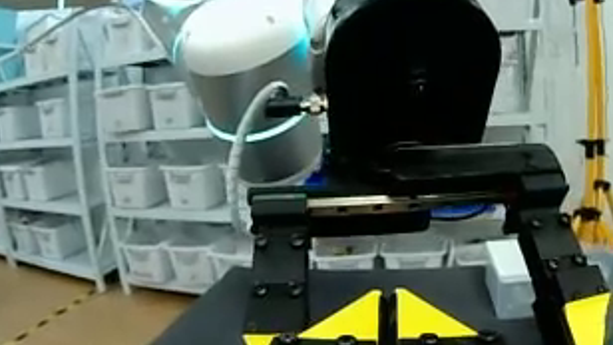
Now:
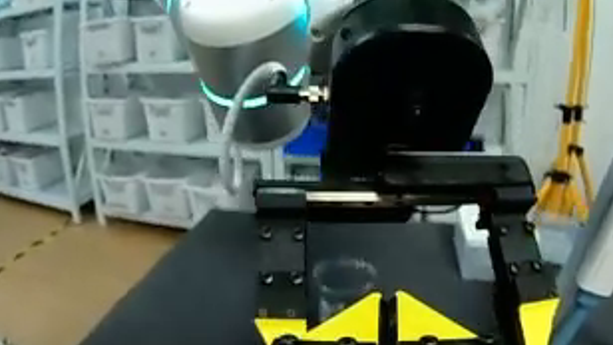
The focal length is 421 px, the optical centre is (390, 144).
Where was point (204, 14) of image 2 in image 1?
[203, 43]
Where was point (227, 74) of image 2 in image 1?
[231, 105]
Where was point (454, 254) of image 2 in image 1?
[488, 295]
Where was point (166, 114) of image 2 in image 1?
[186, 181]
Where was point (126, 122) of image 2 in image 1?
[147, 190]
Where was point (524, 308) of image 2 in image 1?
[570, 307]
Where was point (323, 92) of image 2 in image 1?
[323, 99]
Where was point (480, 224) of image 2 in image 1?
[509, 226]
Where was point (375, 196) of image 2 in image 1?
[385, 198]
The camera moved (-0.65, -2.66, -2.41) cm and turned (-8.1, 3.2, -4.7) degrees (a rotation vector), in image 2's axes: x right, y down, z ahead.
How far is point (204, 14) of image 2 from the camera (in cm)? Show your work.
Match in image 1: (203, 43)
Lens distortion: too large to triangulate
Depth ≈ 28.3 cm
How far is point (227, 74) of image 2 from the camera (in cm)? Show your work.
Match in image 1: (231, 105)
Lens distortion: too large to triangulate
Depth ≈ 31.4 cm
